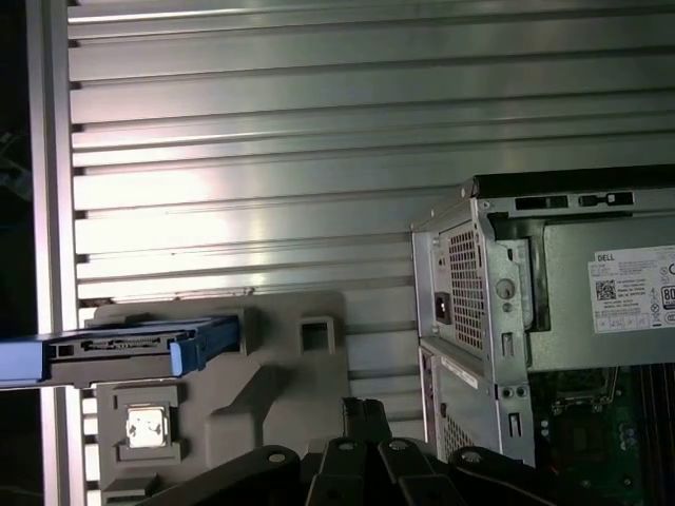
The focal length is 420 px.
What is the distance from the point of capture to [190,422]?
35.5cm

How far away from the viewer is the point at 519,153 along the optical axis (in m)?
0.382

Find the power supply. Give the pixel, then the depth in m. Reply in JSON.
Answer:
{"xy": [601, 317], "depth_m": 0.215}

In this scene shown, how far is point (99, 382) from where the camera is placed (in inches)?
8.41

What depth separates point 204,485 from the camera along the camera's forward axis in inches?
3.65

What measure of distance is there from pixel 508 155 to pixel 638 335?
215 mm

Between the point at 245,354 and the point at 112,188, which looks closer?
the point at 245,354

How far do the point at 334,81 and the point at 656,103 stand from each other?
302 millimetres

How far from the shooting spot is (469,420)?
0.781 ft

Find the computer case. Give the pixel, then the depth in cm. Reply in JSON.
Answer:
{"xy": [496, 211], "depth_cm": 20.7}

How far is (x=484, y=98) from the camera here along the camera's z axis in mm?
384

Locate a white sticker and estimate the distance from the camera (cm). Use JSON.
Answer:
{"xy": [633, 290], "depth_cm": 21.6}

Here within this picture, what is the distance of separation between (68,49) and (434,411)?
45.4 cm

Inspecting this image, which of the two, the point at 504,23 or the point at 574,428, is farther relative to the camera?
the point at 504,23

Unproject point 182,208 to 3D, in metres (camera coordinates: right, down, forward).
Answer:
(-0.139, -0.045, 0.374)

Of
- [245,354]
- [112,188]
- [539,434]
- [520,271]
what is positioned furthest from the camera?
[112,188]

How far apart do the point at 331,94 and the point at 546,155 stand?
20.6 centimetres

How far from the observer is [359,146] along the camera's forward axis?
380 mm

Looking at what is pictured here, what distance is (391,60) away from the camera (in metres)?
0.384

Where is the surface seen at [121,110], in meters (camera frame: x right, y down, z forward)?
(-0.197, -0.136, 0.377)
